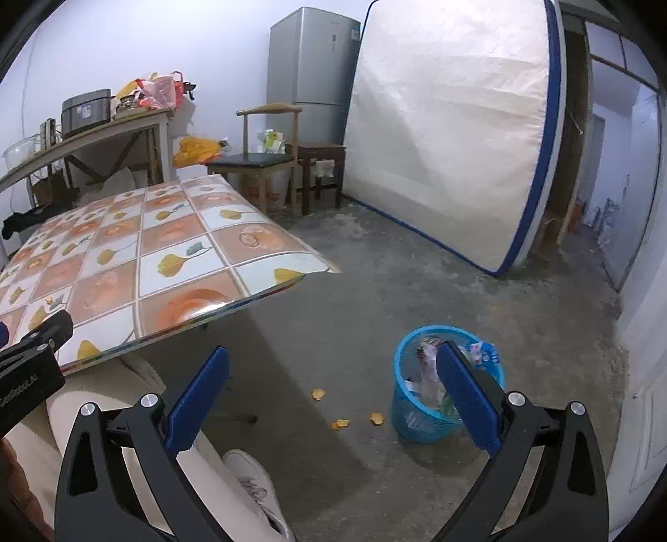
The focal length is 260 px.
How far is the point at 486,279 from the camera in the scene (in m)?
1.115

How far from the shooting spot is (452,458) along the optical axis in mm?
451

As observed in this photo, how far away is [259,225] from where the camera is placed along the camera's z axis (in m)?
0.322

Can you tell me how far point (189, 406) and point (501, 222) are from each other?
4.416ft

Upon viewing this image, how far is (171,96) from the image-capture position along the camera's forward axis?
0.767 m

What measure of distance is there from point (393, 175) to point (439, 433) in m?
1.454

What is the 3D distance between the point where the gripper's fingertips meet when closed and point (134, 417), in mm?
99

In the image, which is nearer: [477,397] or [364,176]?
[477,397]

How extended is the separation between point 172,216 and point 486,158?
4.288 feet

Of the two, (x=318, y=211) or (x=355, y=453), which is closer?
(x=355, y=453)

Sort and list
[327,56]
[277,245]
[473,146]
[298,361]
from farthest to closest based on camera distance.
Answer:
[327,56], [473,146], [298,361], [277,245]

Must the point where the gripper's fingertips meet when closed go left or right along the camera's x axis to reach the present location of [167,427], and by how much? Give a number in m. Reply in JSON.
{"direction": "left", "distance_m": 0.051}

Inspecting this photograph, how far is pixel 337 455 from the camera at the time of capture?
1.566 ft

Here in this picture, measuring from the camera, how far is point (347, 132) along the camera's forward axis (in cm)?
175.1

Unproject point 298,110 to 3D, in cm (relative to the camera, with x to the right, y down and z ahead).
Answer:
(-16.6, -85.4, 112.9)

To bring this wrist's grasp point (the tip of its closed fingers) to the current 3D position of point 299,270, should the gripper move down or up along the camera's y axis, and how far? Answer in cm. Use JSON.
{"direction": "up", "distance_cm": 4.1}

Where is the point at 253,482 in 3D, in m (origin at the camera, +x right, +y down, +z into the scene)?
(-0.147, 0.394, 0.353)

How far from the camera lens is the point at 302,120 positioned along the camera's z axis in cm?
168.8

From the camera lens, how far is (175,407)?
63mm

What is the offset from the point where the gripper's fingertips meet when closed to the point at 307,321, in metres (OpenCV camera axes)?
(-0.078, 0.117, 0.711)

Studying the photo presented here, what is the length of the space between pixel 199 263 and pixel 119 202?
0.458 meters

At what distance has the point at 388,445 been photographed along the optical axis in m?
0.498

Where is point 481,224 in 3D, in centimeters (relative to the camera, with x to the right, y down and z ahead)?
(76.8, -26.1, 112.9)

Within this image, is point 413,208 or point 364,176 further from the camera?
point 364,176

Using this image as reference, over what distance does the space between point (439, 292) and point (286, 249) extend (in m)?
0.902

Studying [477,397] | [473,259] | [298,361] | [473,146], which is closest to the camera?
[477,397]

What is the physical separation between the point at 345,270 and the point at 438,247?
24.37 inches
